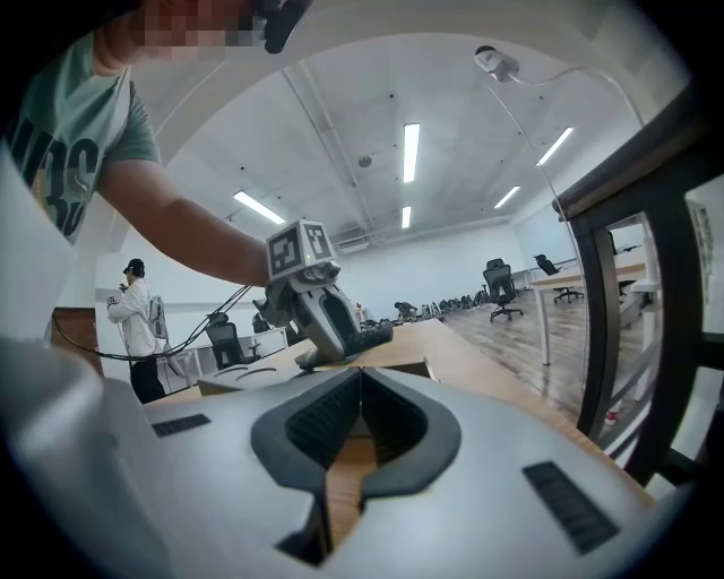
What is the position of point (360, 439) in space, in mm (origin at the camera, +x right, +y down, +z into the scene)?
(-4, 198, 178)

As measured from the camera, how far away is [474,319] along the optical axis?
3418 mm

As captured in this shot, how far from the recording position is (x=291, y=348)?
33.43 inches

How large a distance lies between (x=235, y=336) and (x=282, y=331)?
1749 millimetres

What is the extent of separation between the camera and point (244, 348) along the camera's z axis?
2628 millimetres

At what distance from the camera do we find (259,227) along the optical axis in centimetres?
379.6

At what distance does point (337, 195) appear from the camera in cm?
365.3

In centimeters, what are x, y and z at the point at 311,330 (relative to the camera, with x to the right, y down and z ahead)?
(-6.6, 5.7, 21.0)

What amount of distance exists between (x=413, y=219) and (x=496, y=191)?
3110mm

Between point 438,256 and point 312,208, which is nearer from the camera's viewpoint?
point 312,208

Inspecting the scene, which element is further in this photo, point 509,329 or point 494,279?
point 494,279

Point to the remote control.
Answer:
(371,333)

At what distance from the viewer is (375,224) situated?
5.443m

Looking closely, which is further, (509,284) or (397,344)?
(509,284)

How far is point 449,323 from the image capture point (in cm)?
361.9

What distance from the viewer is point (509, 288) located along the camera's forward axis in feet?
8.198

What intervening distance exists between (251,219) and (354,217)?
2676 millimetres

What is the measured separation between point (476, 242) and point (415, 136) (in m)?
4.593
